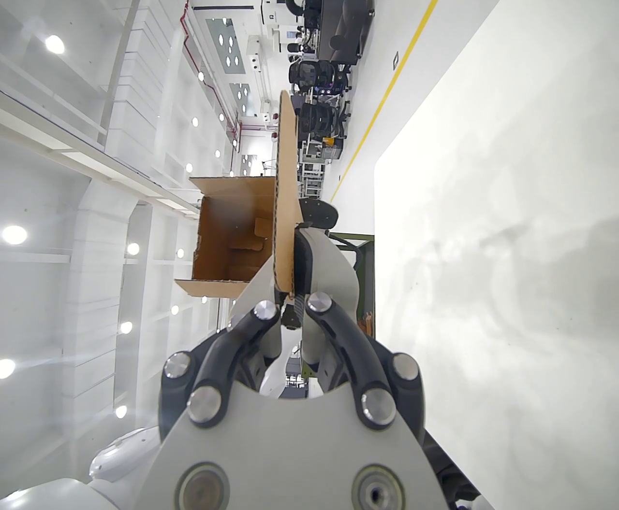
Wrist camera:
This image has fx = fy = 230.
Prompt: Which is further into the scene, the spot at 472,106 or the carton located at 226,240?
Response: spot at 472,106

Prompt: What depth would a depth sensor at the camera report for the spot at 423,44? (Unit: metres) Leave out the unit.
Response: 1.39

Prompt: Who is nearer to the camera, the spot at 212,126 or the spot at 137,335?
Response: spot at 137,335

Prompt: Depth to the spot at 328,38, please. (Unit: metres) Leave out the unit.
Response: 2.51

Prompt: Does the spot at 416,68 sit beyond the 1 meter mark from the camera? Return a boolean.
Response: True

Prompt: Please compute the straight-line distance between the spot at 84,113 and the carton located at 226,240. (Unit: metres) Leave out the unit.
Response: 4.97

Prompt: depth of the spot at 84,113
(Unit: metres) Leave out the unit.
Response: 3.32

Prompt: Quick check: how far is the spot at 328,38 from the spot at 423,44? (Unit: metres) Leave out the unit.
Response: 1.61

